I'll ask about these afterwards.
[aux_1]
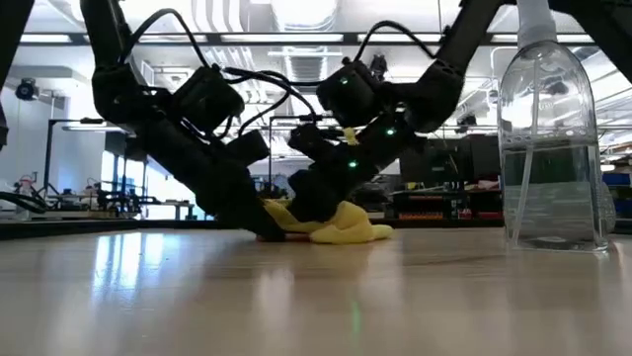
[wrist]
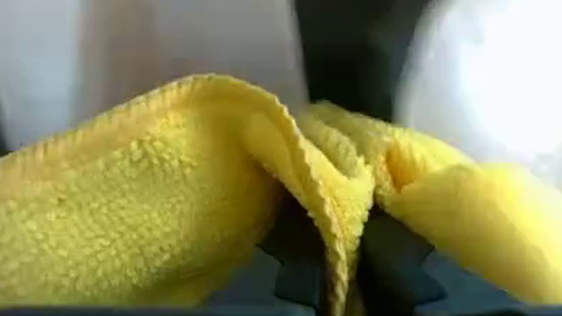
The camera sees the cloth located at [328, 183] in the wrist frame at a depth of 3.3 inches.
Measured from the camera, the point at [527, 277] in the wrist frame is 3.1 inches away.
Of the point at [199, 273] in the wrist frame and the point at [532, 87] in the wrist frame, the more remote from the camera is the point at [532, 87] in the wrist frame.
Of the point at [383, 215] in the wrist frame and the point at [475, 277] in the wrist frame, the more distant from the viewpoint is the point at [383, 215] in the wrist frame.
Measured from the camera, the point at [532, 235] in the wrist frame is 3.2 inches away.
